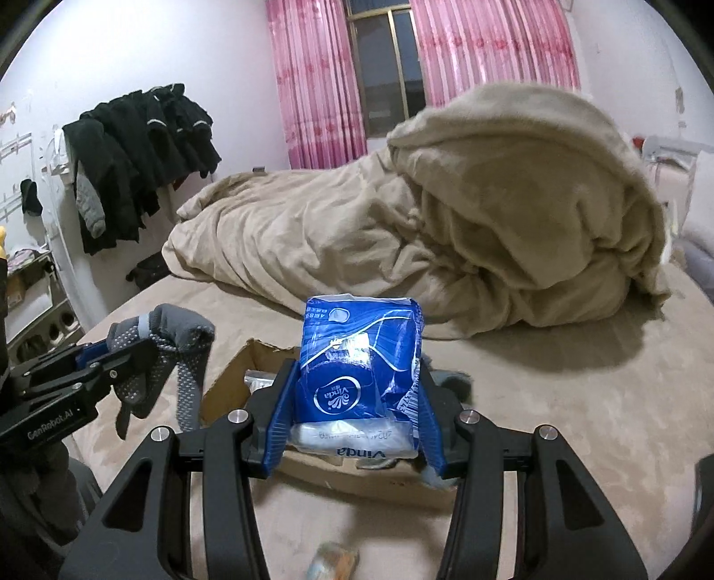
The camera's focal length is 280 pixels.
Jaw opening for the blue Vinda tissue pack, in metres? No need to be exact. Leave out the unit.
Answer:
0.05
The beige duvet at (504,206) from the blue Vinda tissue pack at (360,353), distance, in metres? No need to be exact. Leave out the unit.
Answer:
0.24
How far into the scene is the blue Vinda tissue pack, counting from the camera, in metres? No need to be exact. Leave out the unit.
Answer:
0.11
